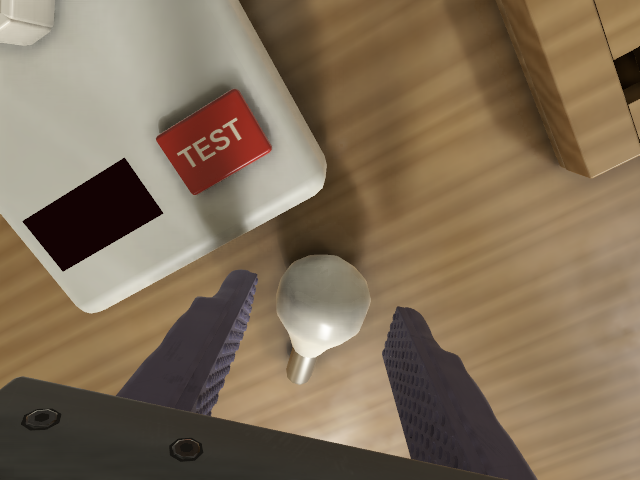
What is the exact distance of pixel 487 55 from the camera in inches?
7.20

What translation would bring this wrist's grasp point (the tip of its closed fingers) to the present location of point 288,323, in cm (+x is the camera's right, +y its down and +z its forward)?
(-1.4, 0.4, 0.4)

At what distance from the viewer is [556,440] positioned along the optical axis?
248 mm

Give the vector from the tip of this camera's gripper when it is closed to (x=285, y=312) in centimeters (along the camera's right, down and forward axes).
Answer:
(-1.5, -0.1, 0.4)

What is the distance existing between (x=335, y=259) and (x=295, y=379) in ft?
0.25

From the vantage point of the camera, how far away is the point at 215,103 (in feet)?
0.47

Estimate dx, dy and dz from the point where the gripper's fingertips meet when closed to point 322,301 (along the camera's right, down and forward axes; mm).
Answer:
(0, -6, -4)

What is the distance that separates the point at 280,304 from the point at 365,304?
0.04 meters

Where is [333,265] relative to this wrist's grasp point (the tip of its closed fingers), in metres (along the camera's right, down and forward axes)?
(0.005, -0.021, 0.000)

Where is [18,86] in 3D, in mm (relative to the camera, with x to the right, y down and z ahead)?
(-104, -53, 150)

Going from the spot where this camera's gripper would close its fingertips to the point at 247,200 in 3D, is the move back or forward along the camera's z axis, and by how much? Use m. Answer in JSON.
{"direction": "back", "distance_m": 0.022}

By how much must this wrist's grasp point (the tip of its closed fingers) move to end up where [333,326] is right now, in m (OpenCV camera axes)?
(0.005, 0.004, -0.003)

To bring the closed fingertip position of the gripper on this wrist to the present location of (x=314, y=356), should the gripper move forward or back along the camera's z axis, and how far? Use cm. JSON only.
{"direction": "forward", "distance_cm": 2.8}

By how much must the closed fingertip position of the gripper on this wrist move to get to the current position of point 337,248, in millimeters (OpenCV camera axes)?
(8, -28, 31)

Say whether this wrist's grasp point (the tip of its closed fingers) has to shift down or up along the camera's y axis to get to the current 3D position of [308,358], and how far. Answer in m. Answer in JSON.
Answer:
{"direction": "down", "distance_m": 0.027}

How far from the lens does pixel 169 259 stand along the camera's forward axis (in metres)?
0.17

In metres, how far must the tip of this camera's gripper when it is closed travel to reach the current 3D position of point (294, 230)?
0.05

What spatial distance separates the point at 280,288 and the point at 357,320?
0.120ft

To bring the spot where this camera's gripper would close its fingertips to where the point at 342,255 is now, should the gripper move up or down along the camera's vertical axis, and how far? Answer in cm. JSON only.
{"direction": "up", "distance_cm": 2.4}

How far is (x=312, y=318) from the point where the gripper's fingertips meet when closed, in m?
0.006
